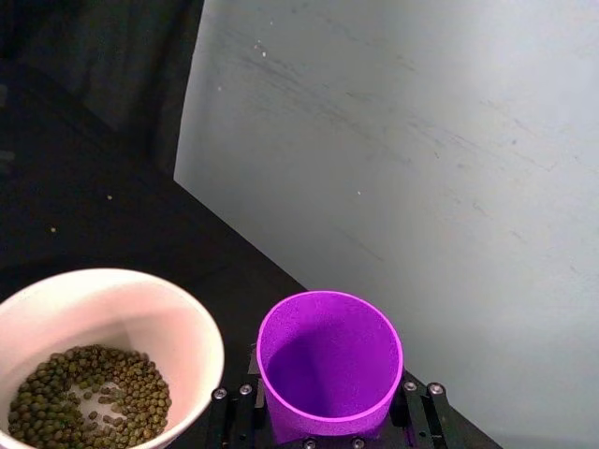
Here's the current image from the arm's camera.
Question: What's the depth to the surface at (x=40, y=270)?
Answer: Approximately 335 mm

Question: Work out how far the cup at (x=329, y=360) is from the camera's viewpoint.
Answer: Approximately 166 mm

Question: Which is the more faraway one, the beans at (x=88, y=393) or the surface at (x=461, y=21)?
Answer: The surface at (x=461, y=21)

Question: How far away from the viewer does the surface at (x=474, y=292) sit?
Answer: Approximately 647 mm

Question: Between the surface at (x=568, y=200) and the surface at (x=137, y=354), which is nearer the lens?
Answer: The surface at (x=137, y=354)

